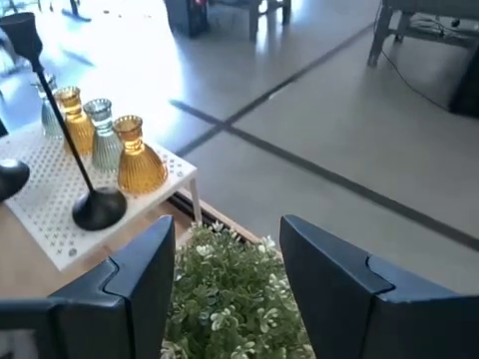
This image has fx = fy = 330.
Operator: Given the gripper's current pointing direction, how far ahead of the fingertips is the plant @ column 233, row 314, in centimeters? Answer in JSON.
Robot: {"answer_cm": 9.1}
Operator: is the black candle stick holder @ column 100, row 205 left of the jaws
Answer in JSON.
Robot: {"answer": true}
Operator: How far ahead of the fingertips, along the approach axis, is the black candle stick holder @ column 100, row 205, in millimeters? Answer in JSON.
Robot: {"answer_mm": 263}
